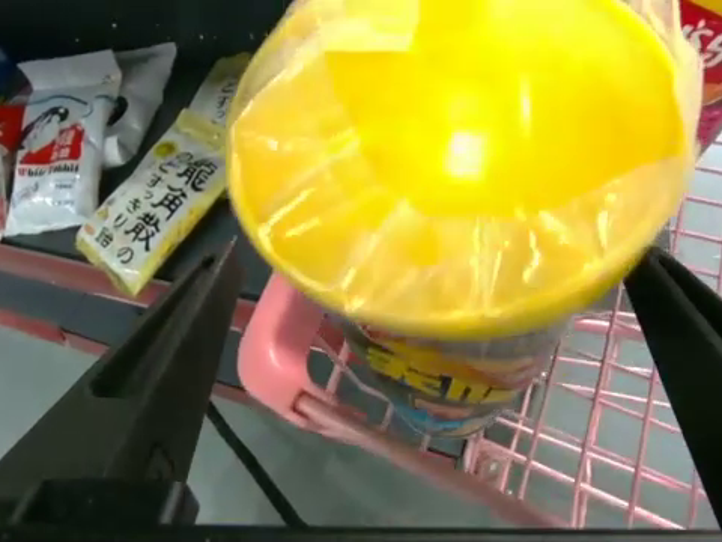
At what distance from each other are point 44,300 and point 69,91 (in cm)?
67.7

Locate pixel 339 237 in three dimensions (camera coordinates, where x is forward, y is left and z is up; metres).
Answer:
(0.067, 0.003, 0.005)

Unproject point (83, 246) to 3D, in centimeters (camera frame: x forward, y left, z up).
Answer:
(51.1, 27.5, 2.5)

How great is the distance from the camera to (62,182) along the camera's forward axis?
21.77 inches

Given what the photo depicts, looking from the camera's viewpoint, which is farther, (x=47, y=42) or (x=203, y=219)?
(x=47, y=42)

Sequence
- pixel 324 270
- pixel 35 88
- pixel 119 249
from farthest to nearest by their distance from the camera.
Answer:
1. pixel 35 88
2. pixel 119 249
3. pixel 324 270

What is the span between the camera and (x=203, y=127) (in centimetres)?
53.4

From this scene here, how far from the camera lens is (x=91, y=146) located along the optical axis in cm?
55.3

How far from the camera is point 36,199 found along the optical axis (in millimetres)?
567

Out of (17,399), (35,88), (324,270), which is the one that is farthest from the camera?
(17,399)

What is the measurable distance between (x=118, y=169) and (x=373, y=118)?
0.576 meters

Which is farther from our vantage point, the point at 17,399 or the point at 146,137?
the point at 17,399

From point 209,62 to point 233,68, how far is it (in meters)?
0.070

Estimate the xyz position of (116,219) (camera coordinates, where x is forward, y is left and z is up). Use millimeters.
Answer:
(506, 241, 51)

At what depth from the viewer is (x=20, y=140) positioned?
59.1cm

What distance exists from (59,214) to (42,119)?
12.3cm

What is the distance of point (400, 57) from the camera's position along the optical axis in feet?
0.219

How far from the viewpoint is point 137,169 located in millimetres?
536

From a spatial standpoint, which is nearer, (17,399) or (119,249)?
(119,249)

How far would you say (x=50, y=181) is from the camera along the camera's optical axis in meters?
0.560

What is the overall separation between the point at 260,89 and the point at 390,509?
0.838 metres

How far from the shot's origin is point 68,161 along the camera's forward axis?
55.5 cm

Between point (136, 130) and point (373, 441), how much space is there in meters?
0.542
